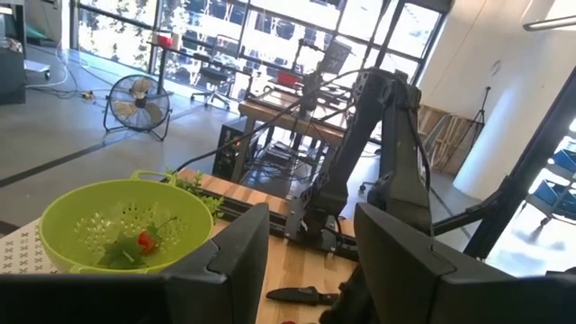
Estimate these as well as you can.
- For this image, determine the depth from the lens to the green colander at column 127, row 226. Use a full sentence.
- In camera coordinates, the green colander at column 127, row 226 has a depth of 13.3 in.
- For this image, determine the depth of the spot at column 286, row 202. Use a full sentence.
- In camera coordinates, the spot at column 286, row 202 has a depth of 33.4 in.
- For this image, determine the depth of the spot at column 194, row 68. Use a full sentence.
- In camera coordinates, the spot at column 194, row 68 has a depth of 181.5 in.
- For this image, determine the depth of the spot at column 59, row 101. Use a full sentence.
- In camera coordinates, the spot at column 59, row 101 has a depth of 131.2 in.
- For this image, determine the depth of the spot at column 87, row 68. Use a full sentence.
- In camera coordinates, the spot at column 87, row 68 has a depth of 173.4 in.
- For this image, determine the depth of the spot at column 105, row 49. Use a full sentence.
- In camera coordinates, the spot at column 105, row 49 has a depth of 182.2 in.
